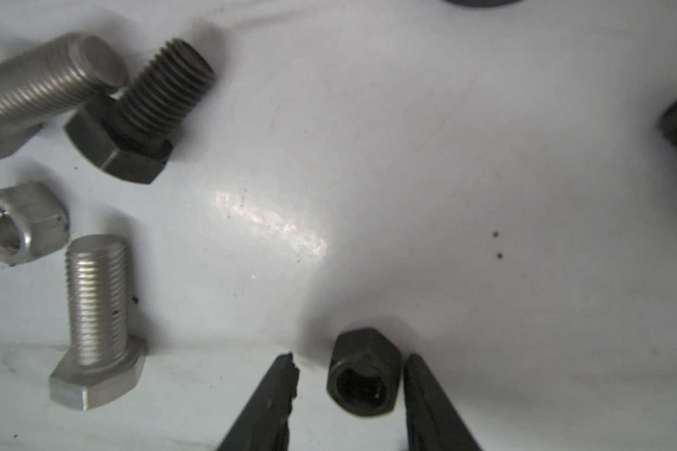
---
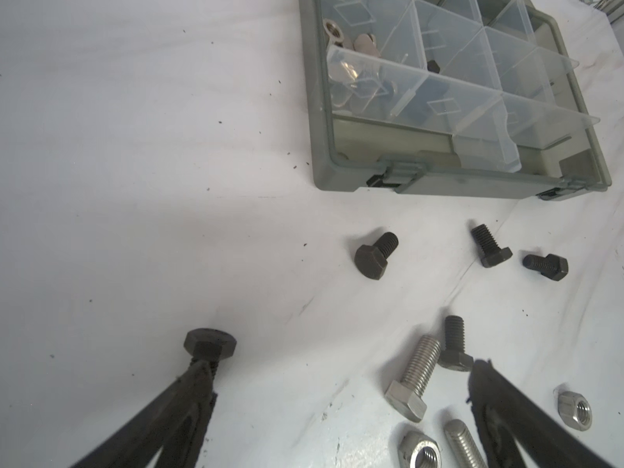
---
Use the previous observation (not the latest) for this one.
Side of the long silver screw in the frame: left.
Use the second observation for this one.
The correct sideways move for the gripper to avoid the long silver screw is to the left.
